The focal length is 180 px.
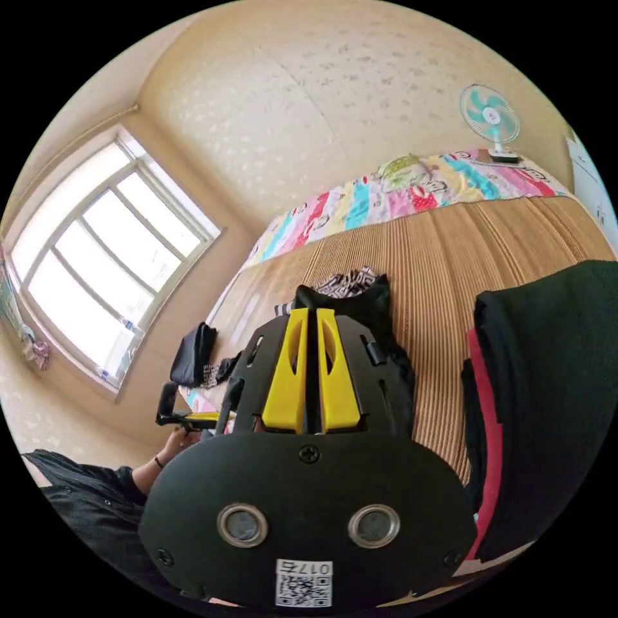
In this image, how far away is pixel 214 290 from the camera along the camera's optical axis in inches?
75.25

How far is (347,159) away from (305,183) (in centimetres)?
49.9

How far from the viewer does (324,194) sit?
5.119ft

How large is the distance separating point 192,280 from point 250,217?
1096 millimetres

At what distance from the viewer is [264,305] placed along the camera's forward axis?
0.973 meters

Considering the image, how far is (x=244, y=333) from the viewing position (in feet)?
3.055

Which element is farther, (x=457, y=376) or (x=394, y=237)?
(x=394, y=237)

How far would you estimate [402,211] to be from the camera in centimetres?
77.0

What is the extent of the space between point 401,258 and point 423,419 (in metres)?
0.541

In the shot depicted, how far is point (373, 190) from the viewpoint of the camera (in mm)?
1082

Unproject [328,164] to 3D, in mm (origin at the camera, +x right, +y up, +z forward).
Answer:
(175, 1394, 1316)

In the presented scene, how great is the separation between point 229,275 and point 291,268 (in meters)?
1.337

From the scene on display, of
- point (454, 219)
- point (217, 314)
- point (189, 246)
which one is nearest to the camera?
point (454, 219)

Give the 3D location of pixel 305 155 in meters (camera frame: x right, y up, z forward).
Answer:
(-0.039, 1.495, 1.292)

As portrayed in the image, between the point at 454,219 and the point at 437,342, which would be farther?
the point at 454,219

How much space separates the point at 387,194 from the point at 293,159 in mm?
1051

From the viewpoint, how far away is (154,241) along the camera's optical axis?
1.542 m

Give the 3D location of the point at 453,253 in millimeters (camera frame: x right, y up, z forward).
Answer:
(486, 210, 476)

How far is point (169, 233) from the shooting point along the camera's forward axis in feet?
5.538

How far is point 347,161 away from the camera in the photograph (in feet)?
4.069

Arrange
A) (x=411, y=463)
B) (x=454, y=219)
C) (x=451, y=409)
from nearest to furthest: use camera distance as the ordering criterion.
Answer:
(x=411, y=463), (x=451, y=409), (x=454, y=219)

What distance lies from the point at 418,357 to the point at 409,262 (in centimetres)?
35.7
